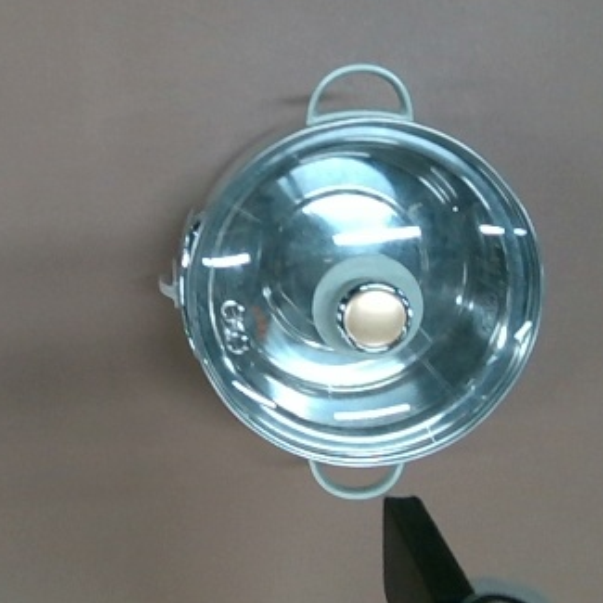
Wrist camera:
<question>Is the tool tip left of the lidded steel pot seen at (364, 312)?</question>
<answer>yep</answer>
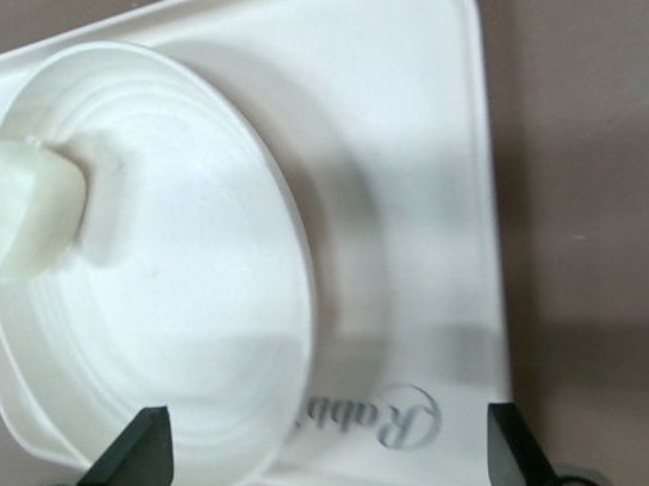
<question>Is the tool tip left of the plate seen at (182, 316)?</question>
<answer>nope</answer>
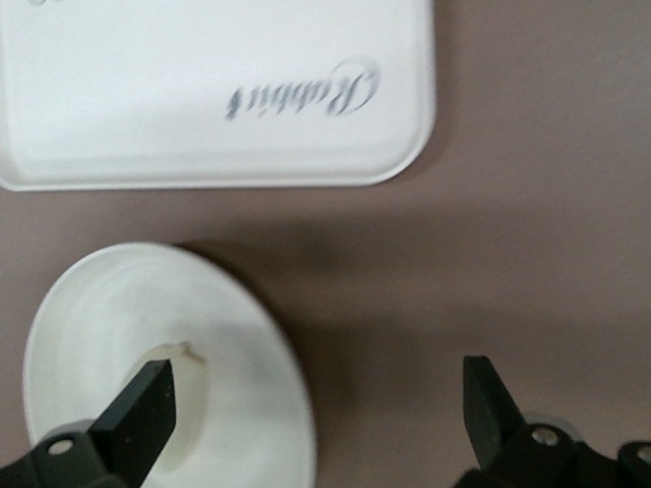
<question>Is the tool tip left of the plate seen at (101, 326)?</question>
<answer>nope</answer>
